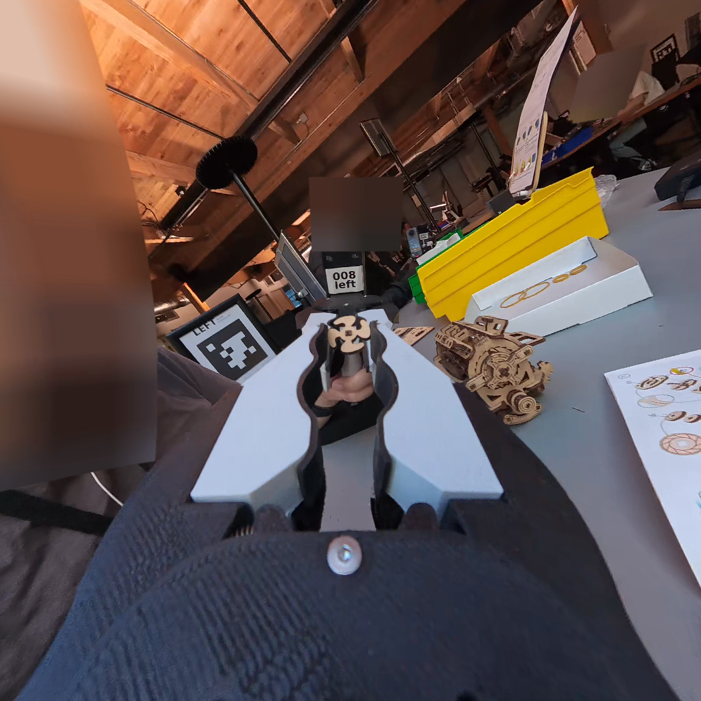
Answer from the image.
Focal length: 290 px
What is the distance between the camera and the white tray @ x=561, y=280? In inches, please. Answer in JSON.
Answer:
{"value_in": 16.1}
Looking at this photo, what's the depth of the partly built wooden model @ x=493, y=370? In inches, please. Answer in JSON.
Answer:
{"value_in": 8.2}
The yellow bin @ x=512, y=250 and the table @ x=569, y=474: which one is nearer to the camera? Answer in JSON.
Answer:
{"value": "table"}
From the table @ x=569, y=474, how far is the spot at pixel x=197, y=92? In inches, please. Answer in JSON.
Answer:
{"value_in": 177.1}
Between the partly built wooden model @ x=493, y=370 and the white tray @ x=561, y=280, what's the distance? In inches, please. Answer in JSON.
Answer:
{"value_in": 11.9}
